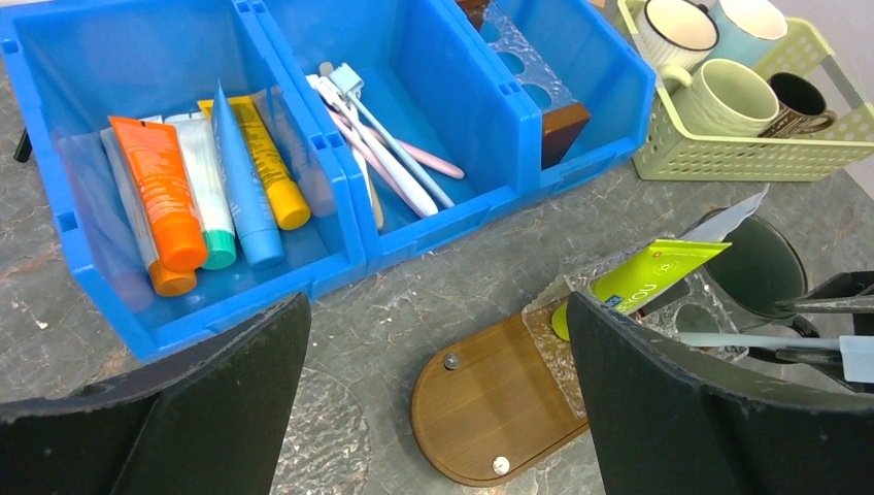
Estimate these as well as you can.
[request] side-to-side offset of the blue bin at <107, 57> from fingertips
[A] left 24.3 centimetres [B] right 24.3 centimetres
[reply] [A] left 24.3 centimetres
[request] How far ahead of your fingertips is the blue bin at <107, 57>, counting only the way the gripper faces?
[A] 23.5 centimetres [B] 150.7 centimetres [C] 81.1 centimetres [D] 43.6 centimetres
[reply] [A] 23.5 centimetres
